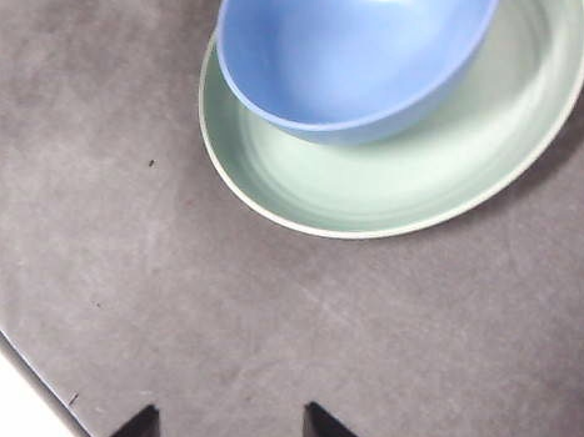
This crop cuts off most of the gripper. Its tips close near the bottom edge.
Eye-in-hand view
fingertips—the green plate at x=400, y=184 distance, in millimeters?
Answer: 213 mm
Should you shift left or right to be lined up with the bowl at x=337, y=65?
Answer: right
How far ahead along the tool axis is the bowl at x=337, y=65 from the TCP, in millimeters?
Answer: 246 mm
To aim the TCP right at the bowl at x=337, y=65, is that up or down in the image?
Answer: up
